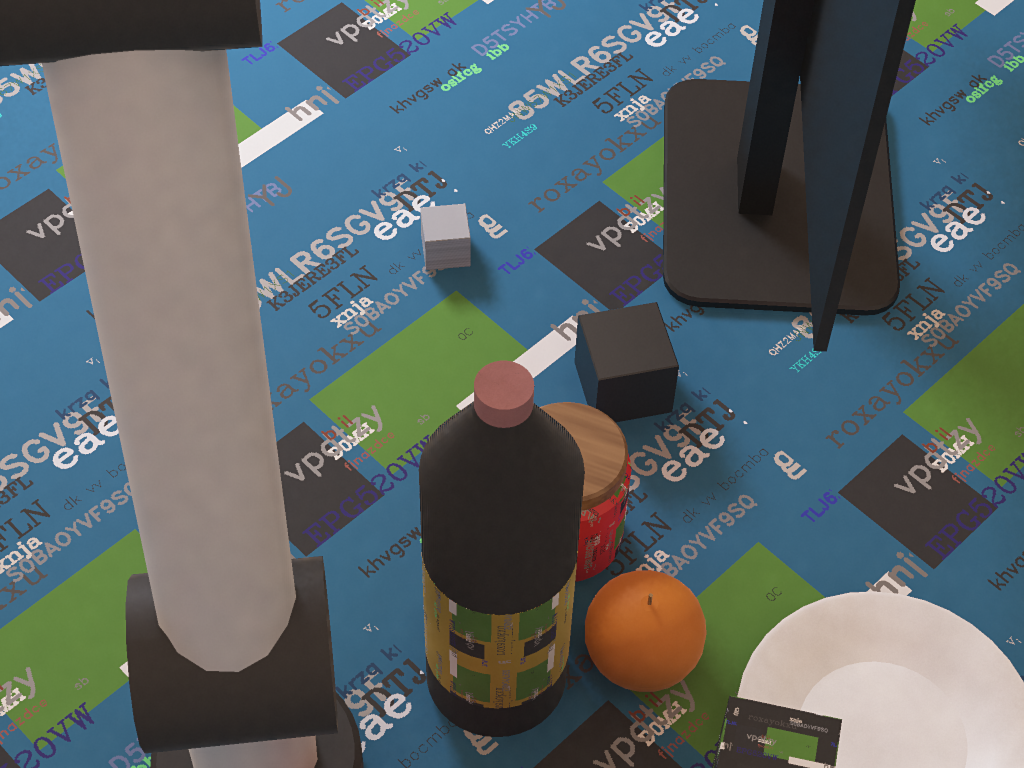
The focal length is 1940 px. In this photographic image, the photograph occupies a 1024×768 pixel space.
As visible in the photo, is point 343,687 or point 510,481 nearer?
point 510,481

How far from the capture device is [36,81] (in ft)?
4.933

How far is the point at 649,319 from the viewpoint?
51.56 inches

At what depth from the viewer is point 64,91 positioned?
74.8 cm

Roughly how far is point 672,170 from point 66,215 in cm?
45.0

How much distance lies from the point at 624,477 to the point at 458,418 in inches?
8.96

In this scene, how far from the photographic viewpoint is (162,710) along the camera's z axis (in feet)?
3.261

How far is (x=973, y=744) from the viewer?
118.7 cm

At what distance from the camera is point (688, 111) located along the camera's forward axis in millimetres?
1484

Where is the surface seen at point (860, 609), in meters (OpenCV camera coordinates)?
(0.220, 0.142, 1.225)

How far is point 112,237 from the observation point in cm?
79.3

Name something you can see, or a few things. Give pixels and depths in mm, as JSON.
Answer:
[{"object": "cube", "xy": [445, 236], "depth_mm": 1378}, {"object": "monitor", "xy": [761, 203], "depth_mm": 1415}]

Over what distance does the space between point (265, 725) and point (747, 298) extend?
0.530m

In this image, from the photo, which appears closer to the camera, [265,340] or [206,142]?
[206,142]

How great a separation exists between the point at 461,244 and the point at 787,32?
0.276m

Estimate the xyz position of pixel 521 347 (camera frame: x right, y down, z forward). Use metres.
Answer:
(0.007, -0.026, 1.363)

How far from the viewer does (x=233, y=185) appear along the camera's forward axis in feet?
2.636

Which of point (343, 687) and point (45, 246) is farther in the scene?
point (45, 246)
